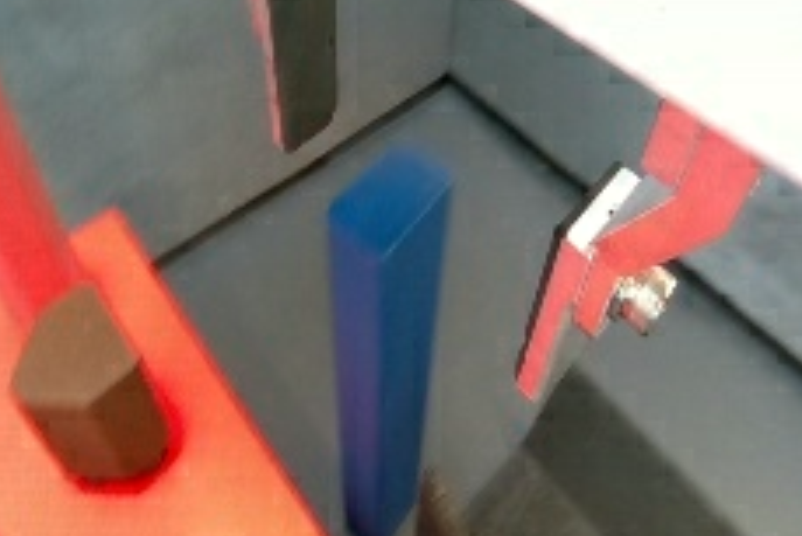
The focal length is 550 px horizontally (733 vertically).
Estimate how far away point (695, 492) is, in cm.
23.2
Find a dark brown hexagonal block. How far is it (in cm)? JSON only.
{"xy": [78, 380], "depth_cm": 18.2}
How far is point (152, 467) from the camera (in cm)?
22.2
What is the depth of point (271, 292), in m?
0.335
